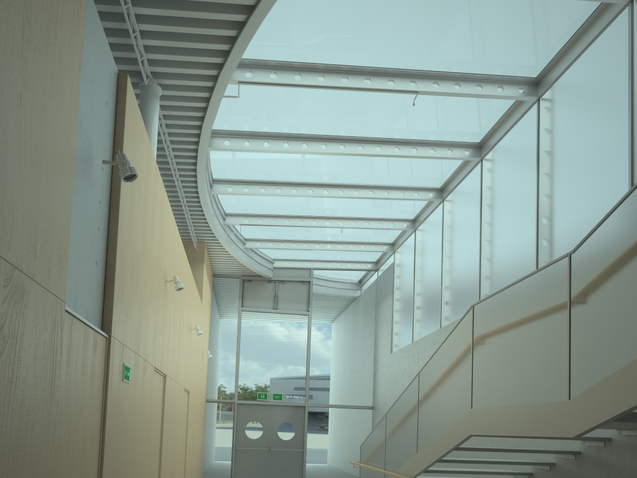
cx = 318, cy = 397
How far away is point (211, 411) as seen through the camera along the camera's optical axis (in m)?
14.6

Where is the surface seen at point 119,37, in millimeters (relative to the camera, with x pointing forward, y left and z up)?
(5299, 1993, 3611)

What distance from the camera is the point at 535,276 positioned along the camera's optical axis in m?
4.00

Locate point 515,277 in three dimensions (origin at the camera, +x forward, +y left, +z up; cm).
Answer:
(748, -279, 169)

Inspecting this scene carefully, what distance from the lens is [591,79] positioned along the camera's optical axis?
5.97 m

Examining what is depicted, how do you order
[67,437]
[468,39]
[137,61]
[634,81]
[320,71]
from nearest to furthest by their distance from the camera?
[67,437], [634,81], [137,61], [468,39], [320,71]

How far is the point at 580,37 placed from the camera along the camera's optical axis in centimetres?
619

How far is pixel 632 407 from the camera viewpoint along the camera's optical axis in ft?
9.60

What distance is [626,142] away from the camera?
5371 mm

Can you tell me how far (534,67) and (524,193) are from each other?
4.95 feet

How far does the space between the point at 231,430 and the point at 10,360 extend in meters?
12.4

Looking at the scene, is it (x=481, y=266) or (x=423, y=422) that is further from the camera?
(x=481, y=266)

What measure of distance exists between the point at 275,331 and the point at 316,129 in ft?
24.1

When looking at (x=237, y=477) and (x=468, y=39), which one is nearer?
(x=468, y=39)

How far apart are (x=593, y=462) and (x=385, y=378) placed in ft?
28.0

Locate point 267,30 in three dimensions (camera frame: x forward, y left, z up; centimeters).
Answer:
(594, 58, 413)

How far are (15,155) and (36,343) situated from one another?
84 cm

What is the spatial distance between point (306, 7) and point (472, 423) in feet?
15.5

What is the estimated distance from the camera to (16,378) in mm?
2360

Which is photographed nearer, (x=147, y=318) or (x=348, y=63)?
(x=147, y=318)

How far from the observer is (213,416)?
14.6m

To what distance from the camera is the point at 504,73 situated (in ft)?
22.5

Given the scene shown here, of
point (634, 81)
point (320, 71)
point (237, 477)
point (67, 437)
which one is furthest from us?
point (237, 477)
